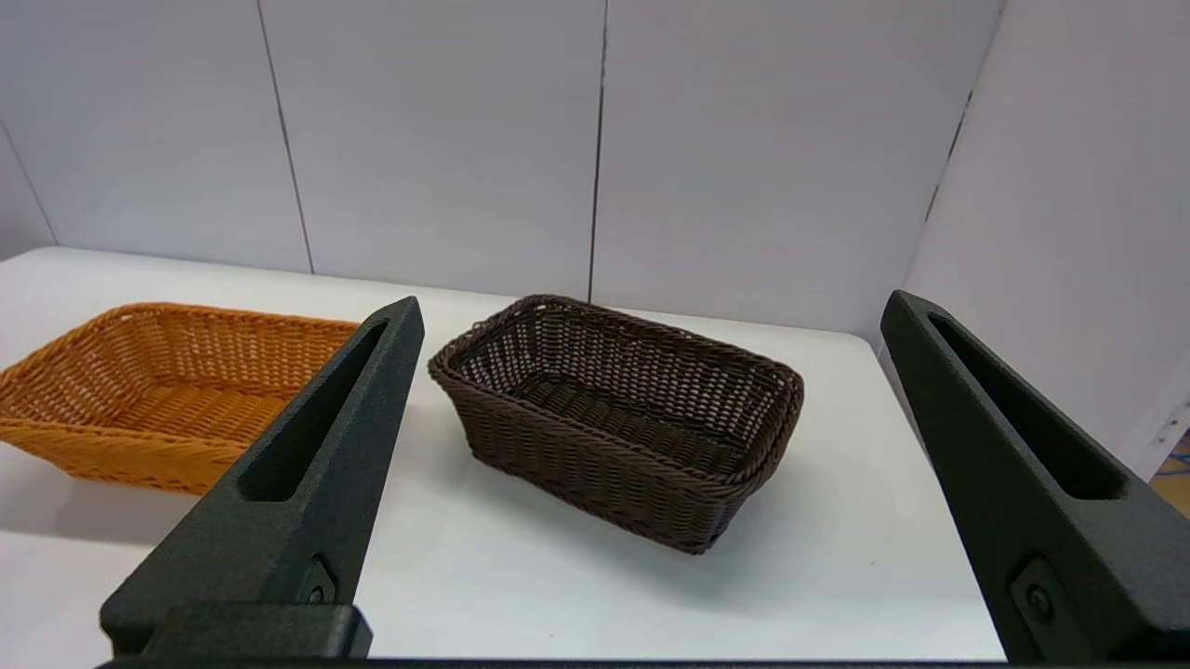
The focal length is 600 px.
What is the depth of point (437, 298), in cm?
79.4
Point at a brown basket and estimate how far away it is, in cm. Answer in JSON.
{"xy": [634, 414], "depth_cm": 59.0}
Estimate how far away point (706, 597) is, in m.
0.43
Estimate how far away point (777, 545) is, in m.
0.47
